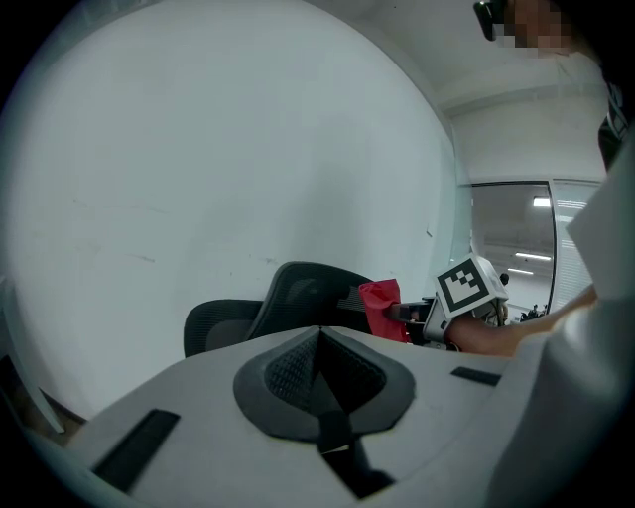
Locate the cloth with one point.
(381, 307)

